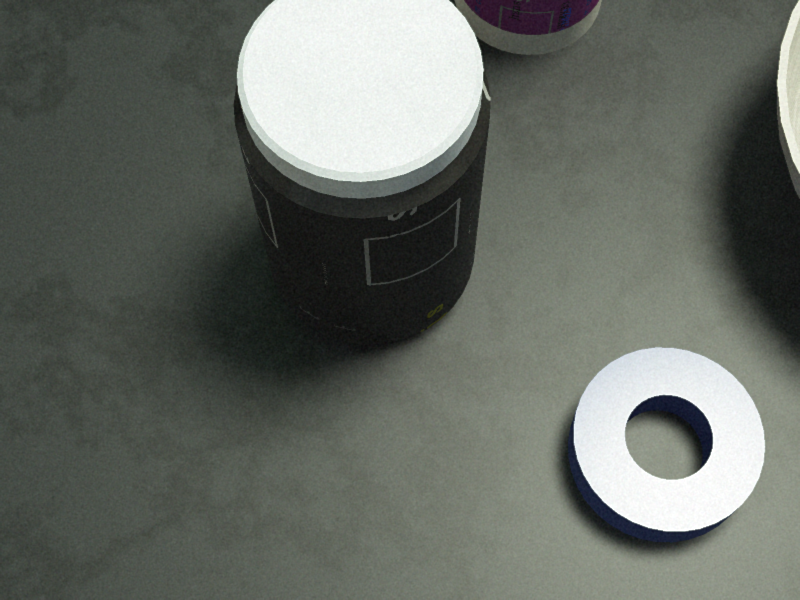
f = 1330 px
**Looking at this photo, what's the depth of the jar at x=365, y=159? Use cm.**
Around 38.9 centimetres

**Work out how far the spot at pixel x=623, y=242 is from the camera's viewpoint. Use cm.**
Around 52.9 centimetres

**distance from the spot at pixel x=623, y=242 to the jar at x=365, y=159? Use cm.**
Around 17.2 centimetres

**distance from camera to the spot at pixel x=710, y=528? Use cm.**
Around 47.7 centimetres

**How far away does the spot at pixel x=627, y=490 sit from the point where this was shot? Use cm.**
Around 47.2 centimetres

